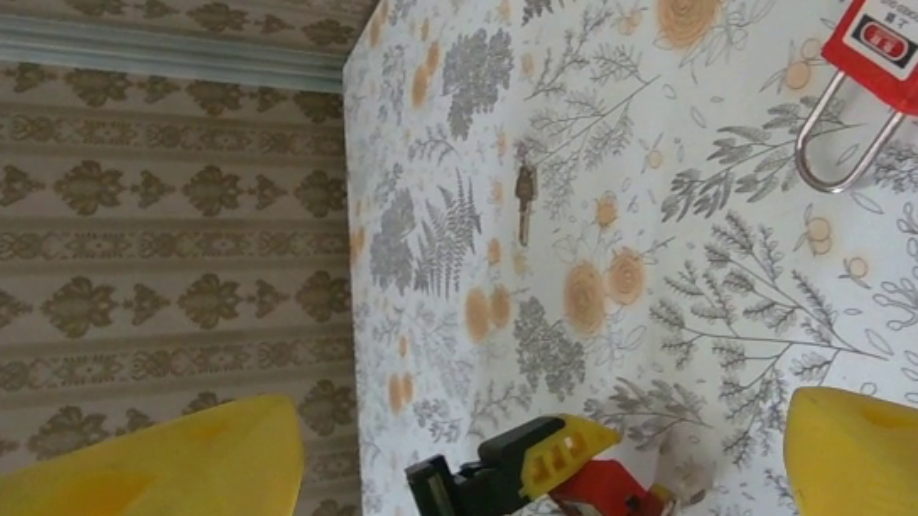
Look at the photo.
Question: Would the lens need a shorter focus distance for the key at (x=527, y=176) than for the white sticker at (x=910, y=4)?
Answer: no

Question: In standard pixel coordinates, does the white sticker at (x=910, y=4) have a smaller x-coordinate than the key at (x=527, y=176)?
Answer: no

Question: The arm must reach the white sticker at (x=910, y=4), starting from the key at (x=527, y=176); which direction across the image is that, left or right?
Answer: right

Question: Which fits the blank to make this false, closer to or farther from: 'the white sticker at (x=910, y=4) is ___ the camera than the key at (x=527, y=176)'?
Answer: farther from

